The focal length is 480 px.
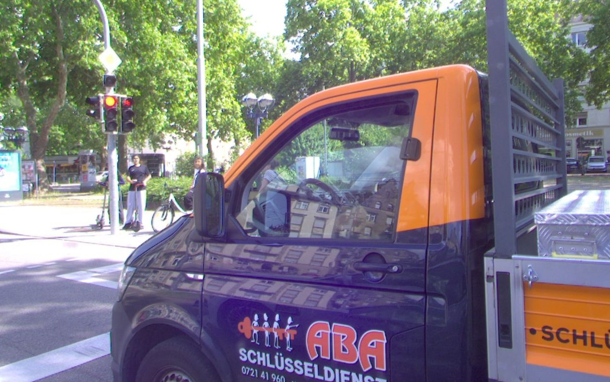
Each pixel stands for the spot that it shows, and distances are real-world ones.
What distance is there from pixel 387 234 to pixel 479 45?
2284 millimetres

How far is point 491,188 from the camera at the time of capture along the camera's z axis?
4.72 feet

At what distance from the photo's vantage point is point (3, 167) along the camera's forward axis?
2256cm

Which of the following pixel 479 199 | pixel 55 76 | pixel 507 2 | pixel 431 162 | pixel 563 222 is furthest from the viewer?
pixel 55 76

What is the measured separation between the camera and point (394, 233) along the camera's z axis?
3.47 meters

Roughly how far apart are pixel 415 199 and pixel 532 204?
892mm

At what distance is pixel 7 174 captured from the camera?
2273 cm

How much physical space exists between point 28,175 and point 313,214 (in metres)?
27.1

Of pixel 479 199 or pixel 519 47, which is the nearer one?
pixel 519 47

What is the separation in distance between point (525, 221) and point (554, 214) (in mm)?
663

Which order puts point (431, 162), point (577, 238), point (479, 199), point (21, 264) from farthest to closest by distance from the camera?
point (21, 264) > point (577, 238) > point (431, 162) > point (479, 199)

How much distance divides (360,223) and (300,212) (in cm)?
36

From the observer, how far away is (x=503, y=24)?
141 centimetres

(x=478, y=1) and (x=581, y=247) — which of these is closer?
(x=478, y=1)

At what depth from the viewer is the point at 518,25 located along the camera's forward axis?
1.51 metres

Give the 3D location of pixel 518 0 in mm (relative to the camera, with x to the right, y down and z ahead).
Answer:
(714, -608, 1560)

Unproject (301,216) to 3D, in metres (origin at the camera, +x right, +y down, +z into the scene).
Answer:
(-0.01, 0.14, 2.77)

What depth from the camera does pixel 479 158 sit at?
5.62 feet

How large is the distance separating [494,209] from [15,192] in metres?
25.7

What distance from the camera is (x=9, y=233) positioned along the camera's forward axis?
1242 centimetres

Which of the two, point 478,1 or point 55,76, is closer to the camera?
point 478,1

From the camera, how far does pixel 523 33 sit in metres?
1.51

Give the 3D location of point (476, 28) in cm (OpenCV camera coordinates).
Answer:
(49, -44, 134)
